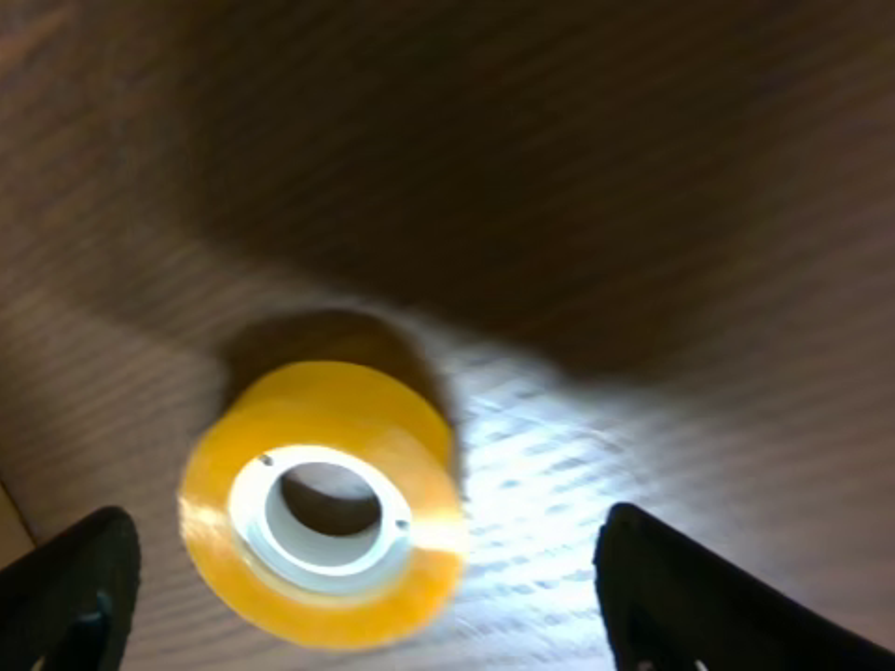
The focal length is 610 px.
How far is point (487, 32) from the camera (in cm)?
10.2
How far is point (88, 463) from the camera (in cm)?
14.2
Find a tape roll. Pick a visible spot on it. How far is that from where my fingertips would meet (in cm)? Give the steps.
Where the fingertips would meet: at (358, 555), depth ≈ 9.5 cm
Tape roll: at (342, 593), depth ≈ 12.0 cm
Ahead = object depth − fingertip depth = 12.0 − 9.5 = 2.5 cm
Right of the fingertips ≈ -0.3 cm
Down from the fingertips ≈ 1.7 cm
Straight-line distance = √(ahead² + right² + down²) = √(2.5² + (-0.3)² + 1.7²) = 3.0 cm
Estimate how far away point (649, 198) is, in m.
0.105
